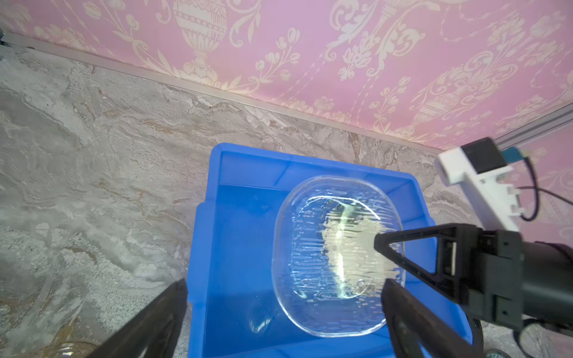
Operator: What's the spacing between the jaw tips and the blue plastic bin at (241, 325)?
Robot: 0.222 metres
